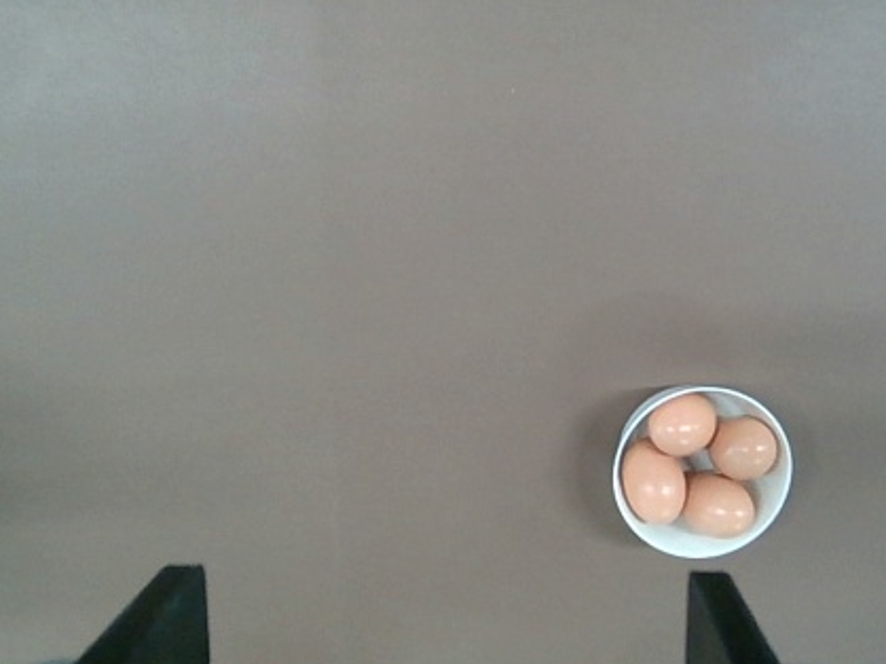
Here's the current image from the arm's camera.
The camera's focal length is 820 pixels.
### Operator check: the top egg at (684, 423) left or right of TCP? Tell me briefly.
Right, I think.

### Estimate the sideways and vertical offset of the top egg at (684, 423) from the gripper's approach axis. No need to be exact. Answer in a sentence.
It's 5 in to the right and 3 in down in the gripper's frame.

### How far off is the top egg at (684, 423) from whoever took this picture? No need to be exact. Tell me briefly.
The top egg at (684, 423) sits about 21 in away.

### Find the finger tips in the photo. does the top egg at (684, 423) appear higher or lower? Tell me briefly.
The top egg at (684, 423) is higher in the photo.

